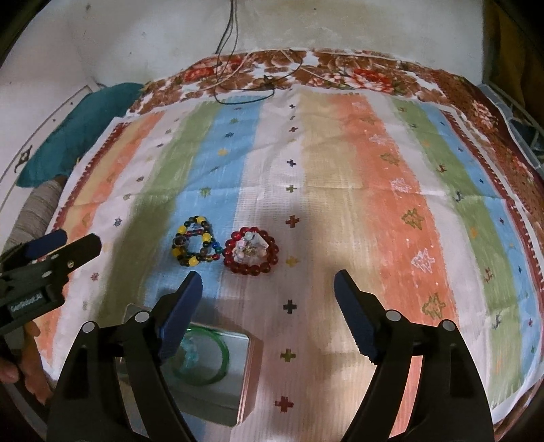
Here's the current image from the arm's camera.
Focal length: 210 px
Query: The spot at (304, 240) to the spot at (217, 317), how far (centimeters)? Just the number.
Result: 14.4
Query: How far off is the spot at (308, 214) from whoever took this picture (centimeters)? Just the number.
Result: 28.6
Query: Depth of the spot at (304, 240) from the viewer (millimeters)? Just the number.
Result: 265
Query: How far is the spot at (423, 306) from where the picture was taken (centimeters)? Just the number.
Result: 19.4
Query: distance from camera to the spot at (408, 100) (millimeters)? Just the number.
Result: 478
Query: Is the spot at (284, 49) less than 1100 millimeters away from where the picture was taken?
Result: Yep.
